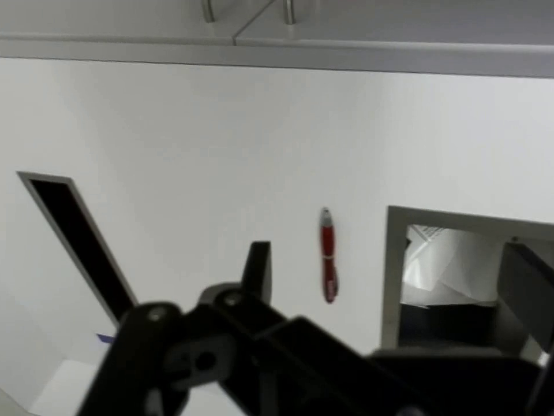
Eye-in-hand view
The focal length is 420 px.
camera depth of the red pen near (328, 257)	42 cm
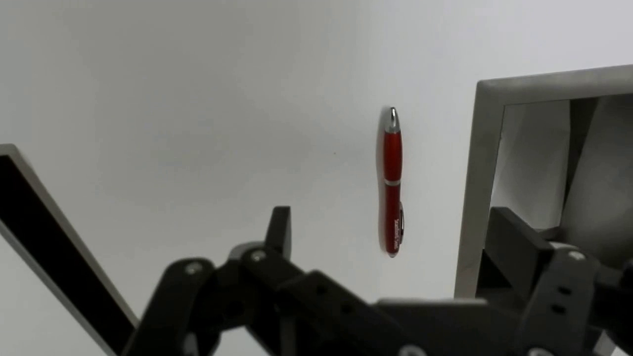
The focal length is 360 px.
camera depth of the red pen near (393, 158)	25 cm
